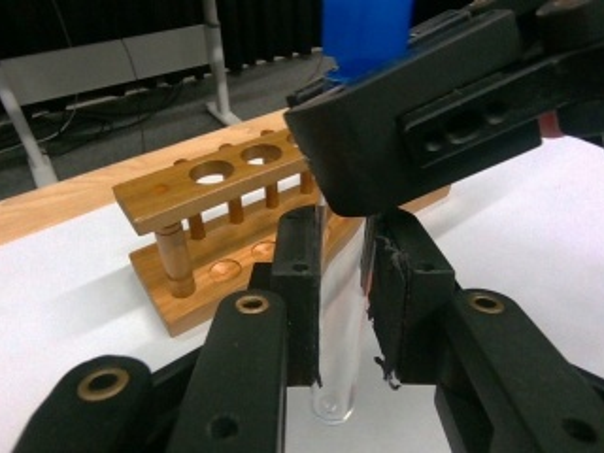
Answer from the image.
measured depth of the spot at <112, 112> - 191.0 cm
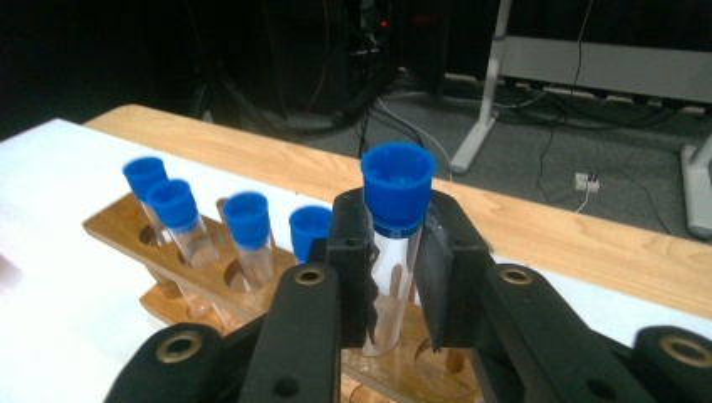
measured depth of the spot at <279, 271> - 16.0 cm
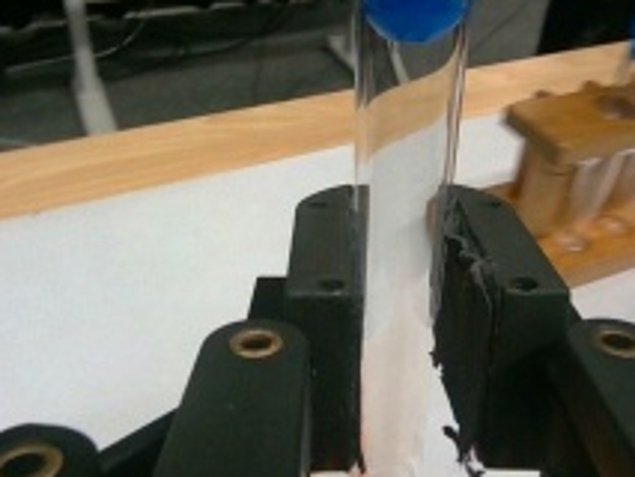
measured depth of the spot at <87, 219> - 32.5 cm
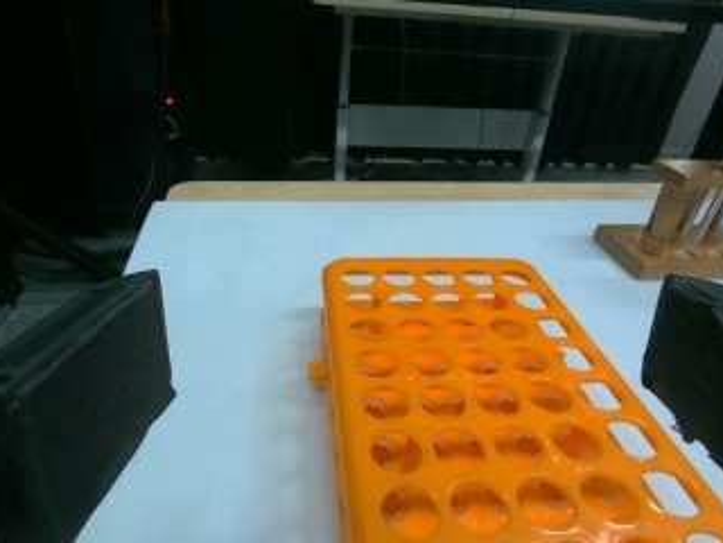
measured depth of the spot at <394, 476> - 16.2 cm
